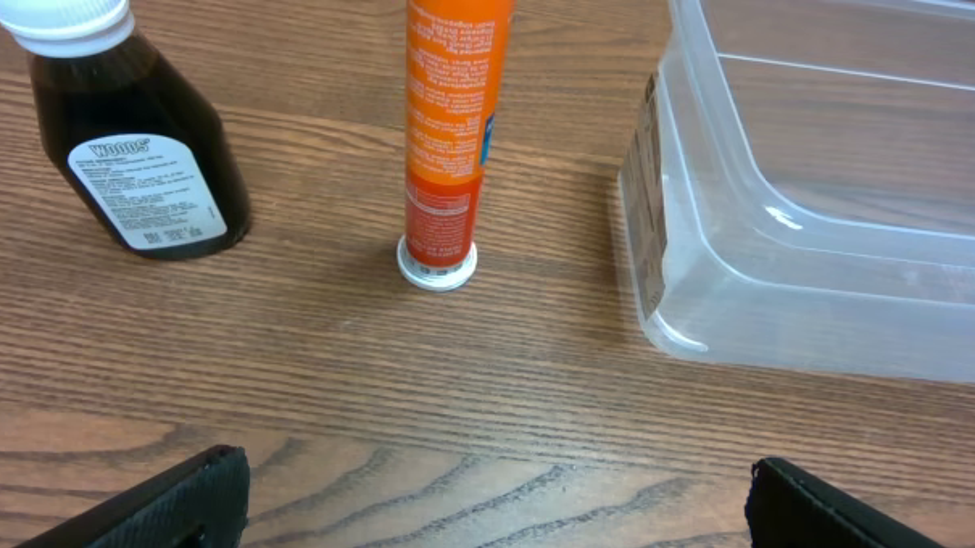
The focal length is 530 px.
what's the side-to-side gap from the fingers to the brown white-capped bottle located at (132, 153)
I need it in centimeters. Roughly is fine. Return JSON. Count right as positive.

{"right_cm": -11}

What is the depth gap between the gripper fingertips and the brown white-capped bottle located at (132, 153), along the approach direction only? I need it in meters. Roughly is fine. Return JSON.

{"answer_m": 0.09}

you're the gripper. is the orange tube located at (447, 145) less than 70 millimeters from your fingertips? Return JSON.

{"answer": false}

